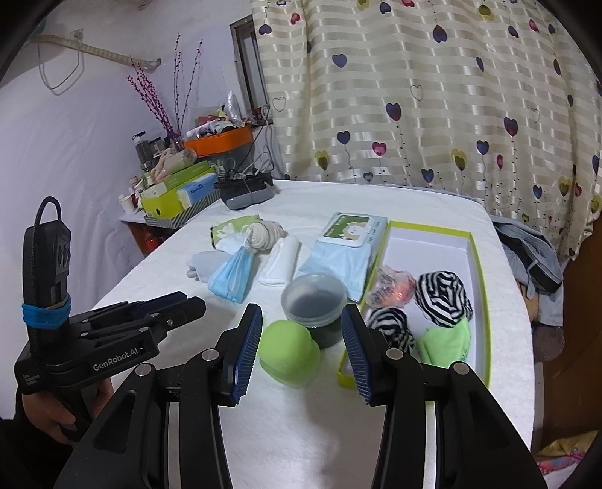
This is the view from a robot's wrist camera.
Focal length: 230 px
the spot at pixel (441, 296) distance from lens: 9.0 inches
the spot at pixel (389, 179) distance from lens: 29.0 inches
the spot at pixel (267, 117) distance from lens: 33.9 inches
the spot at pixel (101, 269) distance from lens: 36.0 inches
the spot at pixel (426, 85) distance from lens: 18.5 inches
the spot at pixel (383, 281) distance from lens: 10.0 inches
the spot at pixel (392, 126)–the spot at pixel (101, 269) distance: 58.9 inches
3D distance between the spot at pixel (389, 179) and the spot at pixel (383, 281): 23.8 inches
